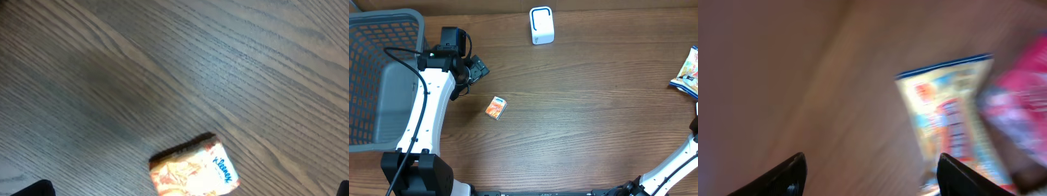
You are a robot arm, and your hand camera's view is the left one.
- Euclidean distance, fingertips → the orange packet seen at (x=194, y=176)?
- Estimated at 156 millimeters.
